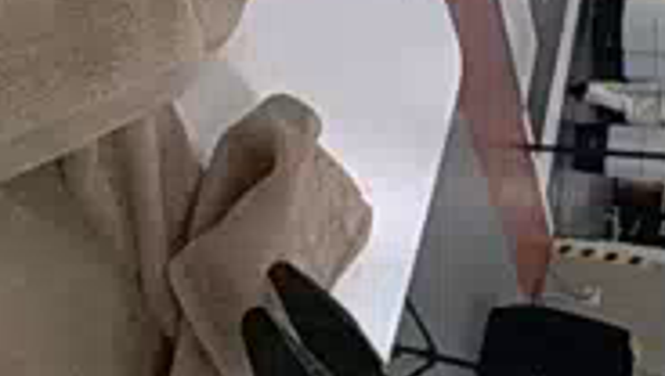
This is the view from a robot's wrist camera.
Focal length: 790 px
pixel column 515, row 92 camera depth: 5100 mm
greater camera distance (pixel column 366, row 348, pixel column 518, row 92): Pixel column 518, row 92
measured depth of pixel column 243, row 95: 484 mm
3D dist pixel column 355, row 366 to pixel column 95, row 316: 126 mm
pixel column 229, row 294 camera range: 374 mm
